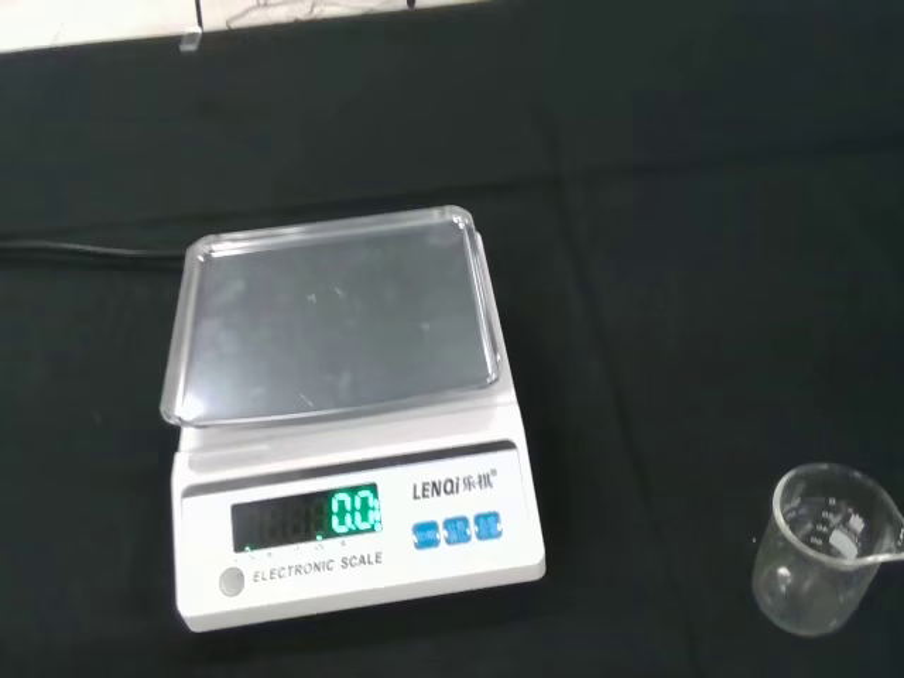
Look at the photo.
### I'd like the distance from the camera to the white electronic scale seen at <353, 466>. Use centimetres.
It's 45.7 cm away.

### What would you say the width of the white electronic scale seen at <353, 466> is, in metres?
Roughly 0.183 m.

